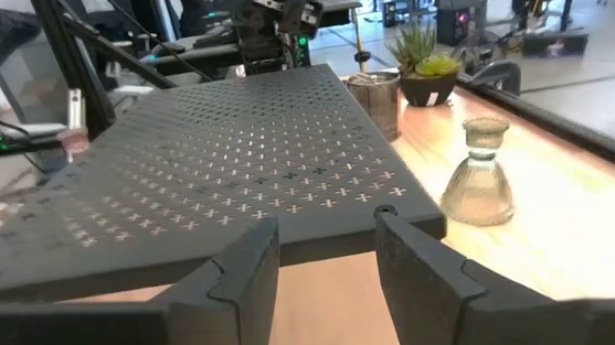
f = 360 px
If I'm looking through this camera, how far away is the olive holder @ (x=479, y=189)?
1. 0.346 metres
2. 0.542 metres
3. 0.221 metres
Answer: 1. 0.346 metres
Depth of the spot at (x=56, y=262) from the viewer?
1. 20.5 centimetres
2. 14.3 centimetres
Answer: 2. 14.3 centimetres
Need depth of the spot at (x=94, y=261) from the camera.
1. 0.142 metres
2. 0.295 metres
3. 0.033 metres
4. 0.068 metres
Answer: 1. 0.142 metres
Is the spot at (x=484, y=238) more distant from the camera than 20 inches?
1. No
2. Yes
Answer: 1. No
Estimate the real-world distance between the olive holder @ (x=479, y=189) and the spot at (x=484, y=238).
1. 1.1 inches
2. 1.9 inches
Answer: 2. 1.9 inches
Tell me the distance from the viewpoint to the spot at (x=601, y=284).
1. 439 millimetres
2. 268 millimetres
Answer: 2. 268 millimetres
